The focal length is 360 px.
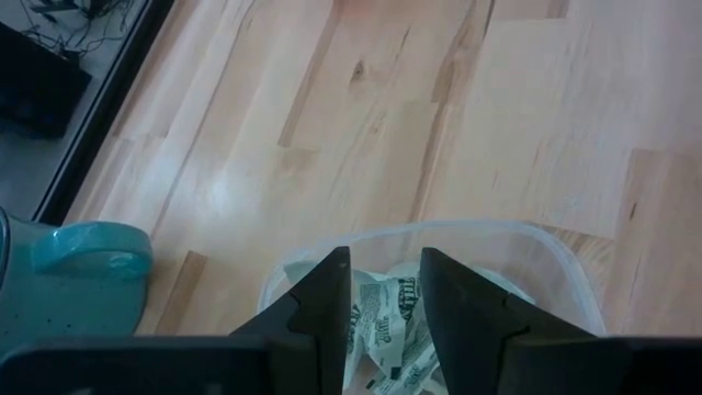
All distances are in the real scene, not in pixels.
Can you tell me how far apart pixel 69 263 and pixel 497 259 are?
25.5 centimetres

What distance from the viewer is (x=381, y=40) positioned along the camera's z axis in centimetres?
26.2

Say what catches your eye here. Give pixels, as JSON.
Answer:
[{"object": "clear tub", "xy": [550, 273]}]

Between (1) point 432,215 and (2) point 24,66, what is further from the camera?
(2) point 24,66

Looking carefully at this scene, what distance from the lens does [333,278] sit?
0.08m

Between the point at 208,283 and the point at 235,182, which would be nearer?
the point at 208,283

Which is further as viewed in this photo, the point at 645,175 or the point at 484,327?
the point at 645,175

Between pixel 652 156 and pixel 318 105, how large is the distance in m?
0.20

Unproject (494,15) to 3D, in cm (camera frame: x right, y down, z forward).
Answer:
(9.1, -12.1, 23.0)

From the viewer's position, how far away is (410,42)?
0.25 meters

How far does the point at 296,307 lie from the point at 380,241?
146 millimetres

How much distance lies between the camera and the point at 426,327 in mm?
178

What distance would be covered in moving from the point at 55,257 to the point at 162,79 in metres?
0.22

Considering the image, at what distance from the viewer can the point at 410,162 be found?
221 millimetres

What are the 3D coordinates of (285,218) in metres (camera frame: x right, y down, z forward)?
(-0.047, 0.012, 0.245)

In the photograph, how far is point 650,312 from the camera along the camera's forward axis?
0.15 meters

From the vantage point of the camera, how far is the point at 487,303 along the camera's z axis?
0.229 ft

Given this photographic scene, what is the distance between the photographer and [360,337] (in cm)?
18.4
